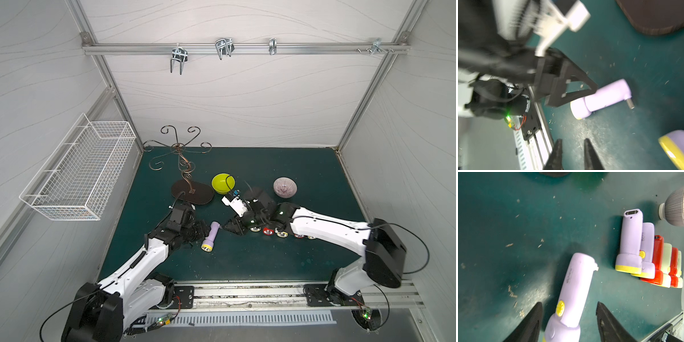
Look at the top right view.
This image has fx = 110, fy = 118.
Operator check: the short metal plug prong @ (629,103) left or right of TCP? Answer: Right, judging by the image.
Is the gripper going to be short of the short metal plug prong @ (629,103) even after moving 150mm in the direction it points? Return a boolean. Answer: false
